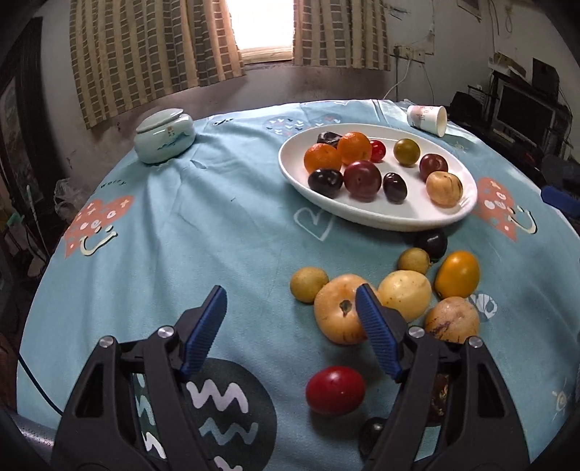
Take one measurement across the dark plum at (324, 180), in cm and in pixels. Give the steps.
Physical span: about 3.3 cm
Edge pixels: (310, 174), (341, 187)
Apparent span = sqrt((341 - 310)^2 + (187 - 174)^2) = 34 px
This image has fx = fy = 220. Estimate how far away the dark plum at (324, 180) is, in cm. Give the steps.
Depth = focal length * physical span / apparent span = 220 * 3.3 / 34 = 21.4 cm
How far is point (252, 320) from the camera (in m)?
0.148
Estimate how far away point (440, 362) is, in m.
0.059
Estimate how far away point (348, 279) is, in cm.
13.6
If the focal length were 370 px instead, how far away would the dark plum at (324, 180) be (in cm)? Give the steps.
Depth = focal length * physical span / apparent span = 370 * 3.3 / 34 = 35.9 cm
